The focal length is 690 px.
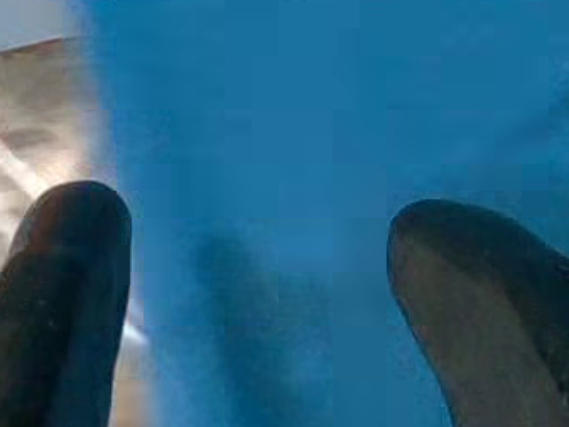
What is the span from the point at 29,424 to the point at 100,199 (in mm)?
42

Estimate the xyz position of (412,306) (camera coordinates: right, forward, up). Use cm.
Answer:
(1.8, 9.8, -1.3)

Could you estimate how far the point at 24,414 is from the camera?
0.059 m

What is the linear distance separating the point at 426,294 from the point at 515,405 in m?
0.023

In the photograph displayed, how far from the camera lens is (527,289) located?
0.073m

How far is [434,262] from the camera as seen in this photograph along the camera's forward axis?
90 mm

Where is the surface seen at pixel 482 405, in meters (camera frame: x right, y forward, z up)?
(0.022, 0.080, -0.022)

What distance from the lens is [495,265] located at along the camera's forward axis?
0.254ft

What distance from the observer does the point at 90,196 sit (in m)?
0.096

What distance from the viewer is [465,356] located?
83mm

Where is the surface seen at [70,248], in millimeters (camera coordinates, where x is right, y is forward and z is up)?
(-25, 79, -4)

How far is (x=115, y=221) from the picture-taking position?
0.095 meters

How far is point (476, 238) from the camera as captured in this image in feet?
0.273

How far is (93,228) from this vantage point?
0.087m
